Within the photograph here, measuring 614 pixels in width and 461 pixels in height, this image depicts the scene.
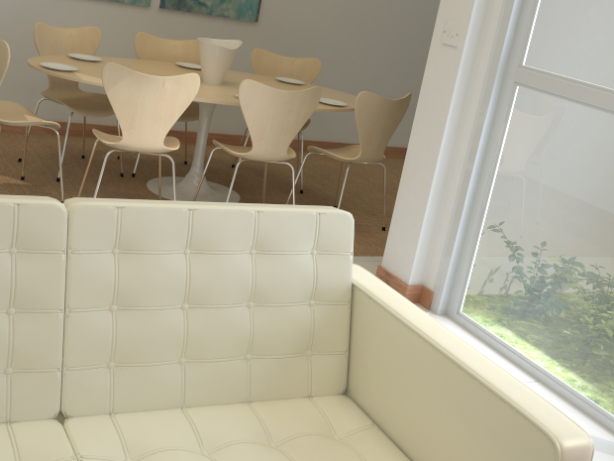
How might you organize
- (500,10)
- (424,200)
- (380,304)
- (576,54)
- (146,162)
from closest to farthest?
(380,304)
(576,54)
(500,10)
(424,200)
(146,162)

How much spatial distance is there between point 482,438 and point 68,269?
1.00 meters

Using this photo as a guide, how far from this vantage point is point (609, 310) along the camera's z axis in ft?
11.7

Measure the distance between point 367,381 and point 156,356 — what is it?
1.87 feet

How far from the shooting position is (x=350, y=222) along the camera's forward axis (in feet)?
7.78

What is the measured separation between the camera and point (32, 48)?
6193 mm

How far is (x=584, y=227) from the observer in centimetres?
367

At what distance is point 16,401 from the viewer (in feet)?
6.43

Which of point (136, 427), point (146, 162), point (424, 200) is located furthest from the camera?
point (146, 162)

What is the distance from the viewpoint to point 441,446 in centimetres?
206

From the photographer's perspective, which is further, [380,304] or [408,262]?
[408,262]

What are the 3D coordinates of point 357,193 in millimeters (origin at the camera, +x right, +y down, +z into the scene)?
(368, -272, 6484)

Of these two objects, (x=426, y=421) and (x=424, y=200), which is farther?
(x=424, y=200)

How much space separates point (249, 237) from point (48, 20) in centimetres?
456

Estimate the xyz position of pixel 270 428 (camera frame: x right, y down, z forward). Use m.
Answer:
(-0.09, 0.49, 2.17)

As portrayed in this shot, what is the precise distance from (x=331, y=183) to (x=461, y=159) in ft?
8.05

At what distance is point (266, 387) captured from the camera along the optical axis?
2276 mm

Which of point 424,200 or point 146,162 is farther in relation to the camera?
point 146,162

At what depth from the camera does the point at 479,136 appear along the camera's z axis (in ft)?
13.6

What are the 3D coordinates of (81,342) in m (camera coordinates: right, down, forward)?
(-0.52, 0.26, 2.02)

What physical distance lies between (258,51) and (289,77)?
0.30 metres

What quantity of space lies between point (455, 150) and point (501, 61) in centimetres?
49

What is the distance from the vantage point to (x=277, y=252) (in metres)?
2.27
